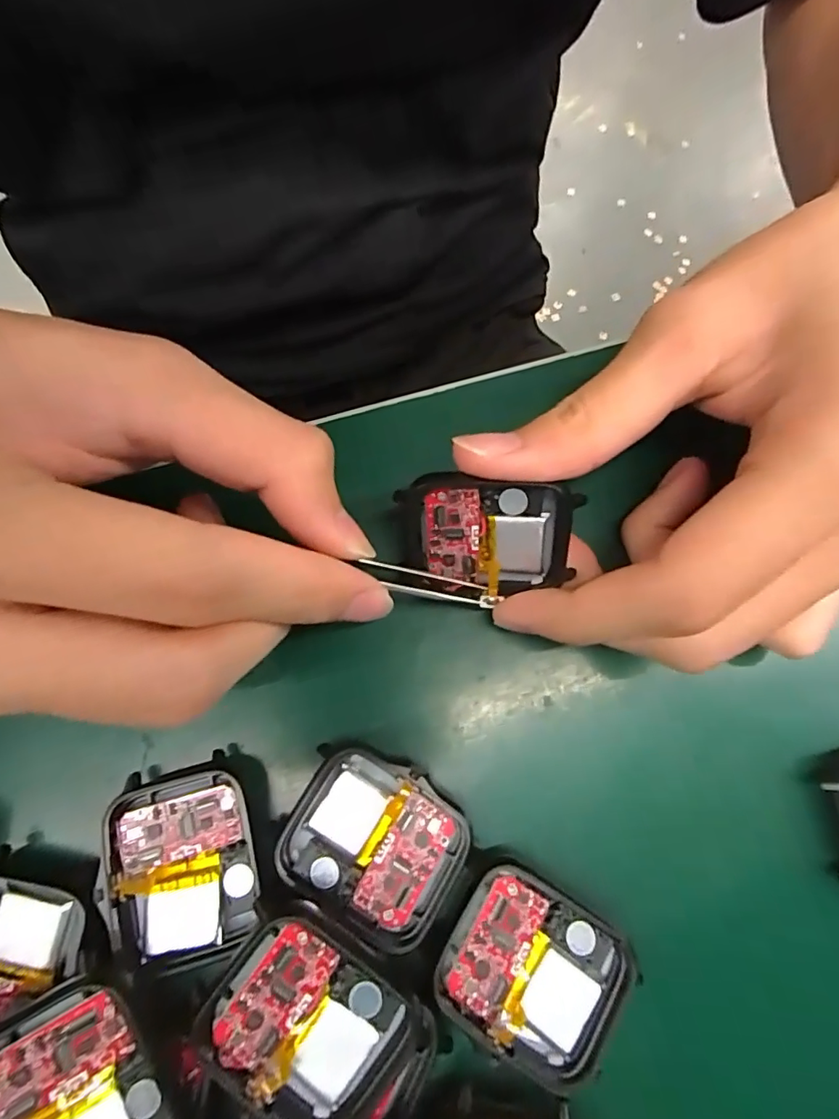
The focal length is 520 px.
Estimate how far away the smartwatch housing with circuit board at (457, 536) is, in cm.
14.5
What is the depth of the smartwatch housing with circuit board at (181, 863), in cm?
12.9
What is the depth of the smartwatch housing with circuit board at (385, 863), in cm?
13.1
